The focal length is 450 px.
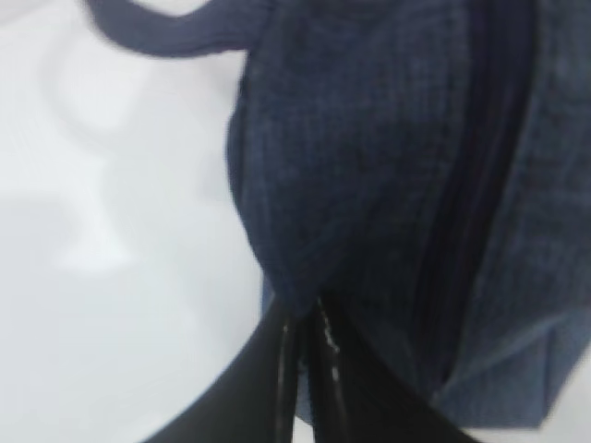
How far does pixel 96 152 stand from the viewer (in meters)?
0.274

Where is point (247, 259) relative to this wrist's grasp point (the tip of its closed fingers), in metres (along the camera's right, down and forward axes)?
(-0.027, -0.005, 0.111)

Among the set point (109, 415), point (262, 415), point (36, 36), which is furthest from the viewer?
point (36, 36)

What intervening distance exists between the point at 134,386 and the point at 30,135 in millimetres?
173

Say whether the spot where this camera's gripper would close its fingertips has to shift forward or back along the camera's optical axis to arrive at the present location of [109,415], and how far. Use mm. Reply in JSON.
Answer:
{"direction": "forward", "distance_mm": 80}

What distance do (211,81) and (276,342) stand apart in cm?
23.1

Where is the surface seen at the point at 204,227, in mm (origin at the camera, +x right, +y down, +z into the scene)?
(-49, 11, 243)

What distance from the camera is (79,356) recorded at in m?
0.214

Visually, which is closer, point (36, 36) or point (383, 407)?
point (383, 407)

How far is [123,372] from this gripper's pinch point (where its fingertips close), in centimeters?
12.8

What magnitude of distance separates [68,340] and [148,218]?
0.070 m

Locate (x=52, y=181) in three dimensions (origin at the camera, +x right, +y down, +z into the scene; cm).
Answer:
(-14.1, -1.5, 26.5)

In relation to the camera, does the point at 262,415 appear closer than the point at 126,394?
Yes

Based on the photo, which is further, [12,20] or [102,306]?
[12,20]

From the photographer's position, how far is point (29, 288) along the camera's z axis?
23.3 centimetres

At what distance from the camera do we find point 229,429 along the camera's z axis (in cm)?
6.7

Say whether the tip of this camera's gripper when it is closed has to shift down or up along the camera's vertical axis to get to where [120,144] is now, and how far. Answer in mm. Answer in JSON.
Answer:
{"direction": "up", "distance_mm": 69}

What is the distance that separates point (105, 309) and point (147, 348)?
3.0 cm

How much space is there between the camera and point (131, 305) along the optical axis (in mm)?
224

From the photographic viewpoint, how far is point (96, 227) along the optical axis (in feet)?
0.814

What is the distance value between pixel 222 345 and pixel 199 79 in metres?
0.173

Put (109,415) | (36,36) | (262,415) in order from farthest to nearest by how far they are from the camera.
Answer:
(36,36) > (109,415) > (262,415)

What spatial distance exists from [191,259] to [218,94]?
113mm

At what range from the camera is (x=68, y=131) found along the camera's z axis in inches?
11.16

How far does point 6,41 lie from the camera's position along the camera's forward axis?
32.9 cm

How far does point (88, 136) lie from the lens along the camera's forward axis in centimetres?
28.1

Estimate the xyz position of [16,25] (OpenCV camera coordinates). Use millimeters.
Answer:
(-207, -134, 339)
